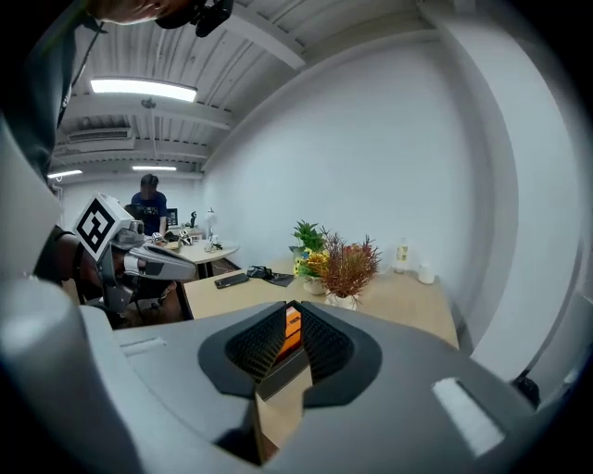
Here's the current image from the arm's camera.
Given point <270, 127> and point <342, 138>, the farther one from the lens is point <270, 127>.
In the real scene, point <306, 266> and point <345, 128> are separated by 1.083 metres, point to point.
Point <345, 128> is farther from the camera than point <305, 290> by 0.323 metres.
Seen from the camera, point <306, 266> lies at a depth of 0.564 metres.
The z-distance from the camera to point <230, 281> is 0.620 metres.
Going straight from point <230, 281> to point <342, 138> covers 1.243 metres.
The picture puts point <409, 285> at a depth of 0.558 metres.
